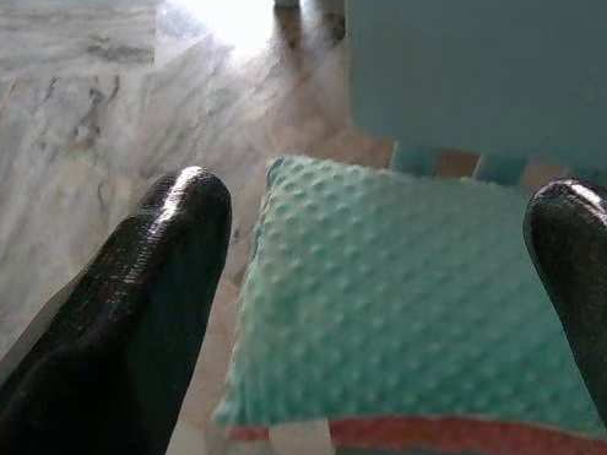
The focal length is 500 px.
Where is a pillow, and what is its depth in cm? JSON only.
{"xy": [394, 299], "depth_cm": 39.2}
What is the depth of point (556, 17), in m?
0.410
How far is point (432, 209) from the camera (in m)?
0.447
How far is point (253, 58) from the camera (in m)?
1.343
